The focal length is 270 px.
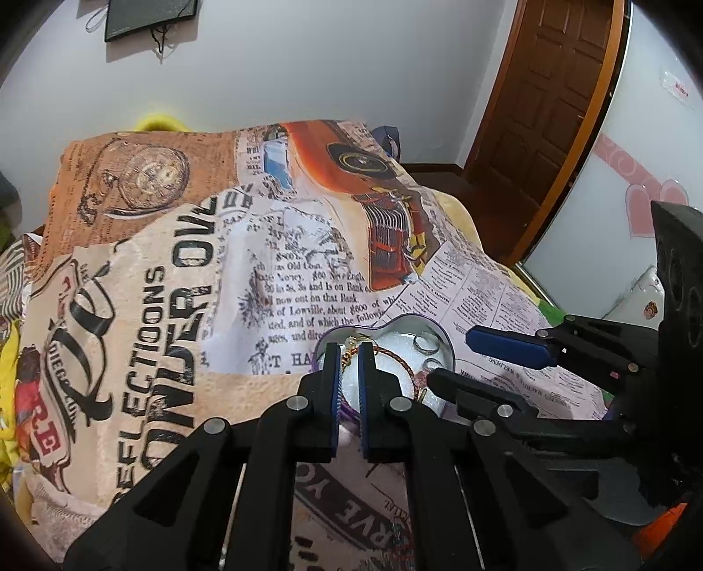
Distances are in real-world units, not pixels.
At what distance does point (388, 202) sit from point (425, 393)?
0.279m

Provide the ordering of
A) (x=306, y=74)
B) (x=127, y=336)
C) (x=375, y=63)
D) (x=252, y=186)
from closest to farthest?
(x=127, y=336)
(x=252, y=186)
(x=306, y=74)
(x=375, y=63)

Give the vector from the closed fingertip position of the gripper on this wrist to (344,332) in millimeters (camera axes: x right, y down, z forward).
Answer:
(-5, 0, 61)

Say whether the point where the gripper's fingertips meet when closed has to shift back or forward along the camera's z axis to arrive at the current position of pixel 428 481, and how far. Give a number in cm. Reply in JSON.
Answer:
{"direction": "back", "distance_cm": 8.3}

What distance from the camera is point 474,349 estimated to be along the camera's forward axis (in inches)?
5.99

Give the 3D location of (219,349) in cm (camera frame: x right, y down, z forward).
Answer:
(-9.4, 4.6, 17.0)

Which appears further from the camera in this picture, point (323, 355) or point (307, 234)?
point (307, 234)

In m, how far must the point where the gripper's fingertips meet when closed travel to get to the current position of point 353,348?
0.060

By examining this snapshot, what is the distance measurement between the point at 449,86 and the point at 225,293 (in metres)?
1.889

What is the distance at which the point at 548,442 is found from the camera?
68mm

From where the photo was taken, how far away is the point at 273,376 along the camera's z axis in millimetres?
185

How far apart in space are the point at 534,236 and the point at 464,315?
105.1 centimetres

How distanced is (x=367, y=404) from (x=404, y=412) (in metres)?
0.013

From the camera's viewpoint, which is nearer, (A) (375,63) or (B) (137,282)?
(B) (137,282)

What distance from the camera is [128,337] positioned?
16.0cm

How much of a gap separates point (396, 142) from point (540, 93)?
110.2 centimetres

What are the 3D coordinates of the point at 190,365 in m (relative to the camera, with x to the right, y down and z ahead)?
(-0.112, 0.057, 0.157)

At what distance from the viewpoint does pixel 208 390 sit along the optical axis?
15.5cm

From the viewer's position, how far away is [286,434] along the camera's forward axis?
64mm

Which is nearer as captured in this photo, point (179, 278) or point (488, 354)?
point (488, 354)

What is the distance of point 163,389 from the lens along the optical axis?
0.133 metres

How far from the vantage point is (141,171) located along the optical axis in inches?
12.36

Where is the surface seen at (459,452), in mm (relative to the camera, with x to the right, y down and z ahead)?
(30, 48, 61)

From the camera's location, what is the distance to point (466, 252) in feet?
1.100

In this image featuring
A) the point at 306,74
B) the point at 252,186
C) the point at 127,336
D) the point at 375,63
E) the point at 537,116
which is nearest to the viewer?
the point at 127,336

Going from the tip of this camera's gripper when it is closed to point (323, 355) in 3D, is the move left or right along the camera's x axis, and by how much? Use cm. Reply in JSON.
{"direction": "left", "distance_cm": 1.9}

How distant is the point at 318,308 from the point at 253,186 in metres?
0.209
